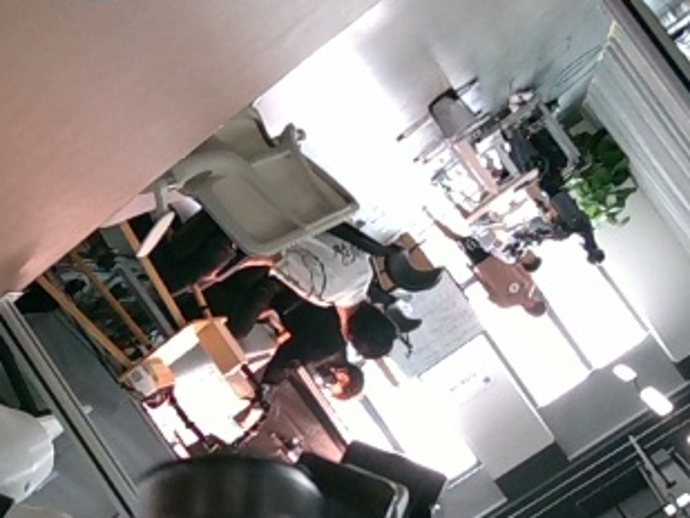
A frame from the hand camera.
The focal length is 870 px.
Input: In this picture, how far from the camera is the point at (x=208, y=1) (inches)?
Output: 45.1 inches
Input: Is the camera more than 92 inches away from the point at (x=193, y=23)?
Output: no
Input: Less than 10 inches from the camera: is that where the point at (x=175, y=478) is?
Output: yes
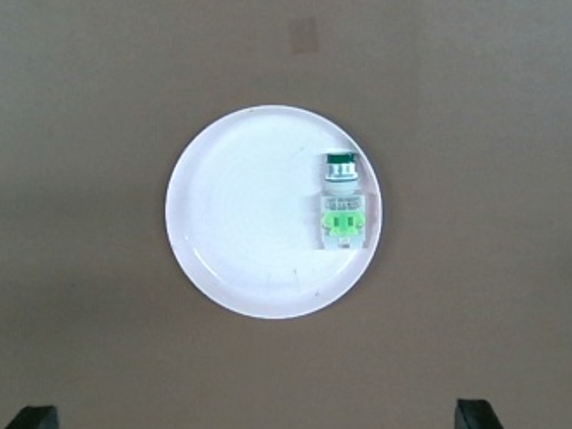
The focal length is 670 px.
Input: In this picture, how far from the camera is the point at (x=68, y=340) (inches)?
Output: 24.3 inches
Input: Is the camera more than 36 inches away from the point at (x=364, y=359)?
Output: no
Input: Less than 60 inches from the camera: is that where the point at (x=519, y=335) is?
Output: yes
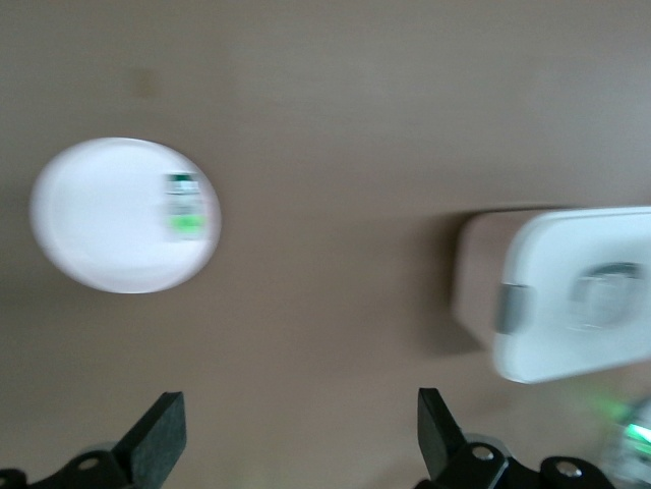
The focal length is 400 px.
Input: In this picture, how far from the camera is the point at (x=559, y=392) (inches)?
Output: 31.6 inches
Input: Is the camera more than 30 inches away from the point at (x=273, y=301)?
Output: no
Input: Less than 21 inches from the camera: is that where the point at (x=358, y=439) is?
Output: no
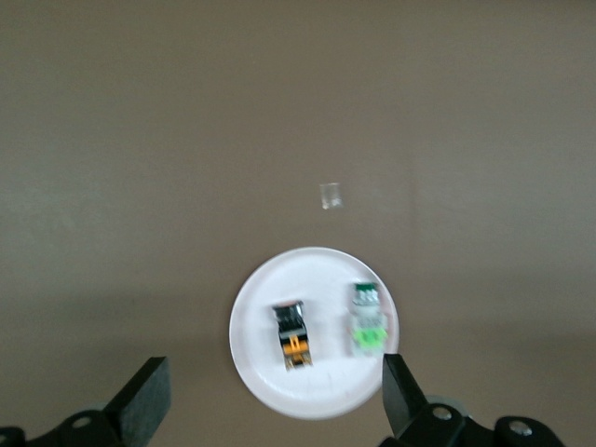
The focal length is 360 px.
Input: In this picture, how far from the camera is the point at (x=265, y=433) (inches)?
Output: 15.8 inches
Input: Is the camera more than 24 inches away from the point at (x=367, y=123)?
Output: no
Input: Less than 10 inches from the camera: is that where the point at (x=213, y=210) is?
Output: no
